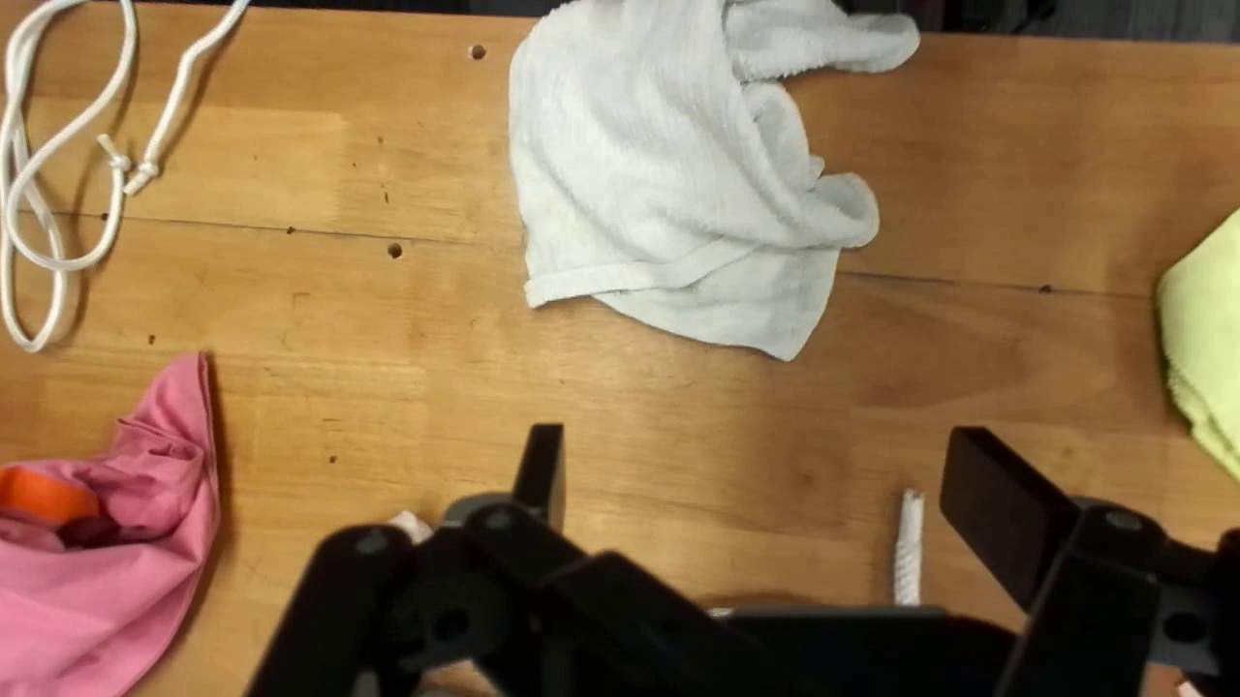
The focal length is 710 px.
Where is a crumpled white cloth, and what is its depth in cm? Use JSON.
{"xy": [659, 154], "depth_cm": 39.3}
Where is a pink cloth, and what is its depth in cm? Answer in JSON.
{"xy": [126, 582], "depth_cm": 38.0}
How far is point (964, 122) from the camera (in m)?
0.408
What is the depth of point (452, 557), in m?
0.113
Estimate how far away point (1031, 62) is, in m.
0.404
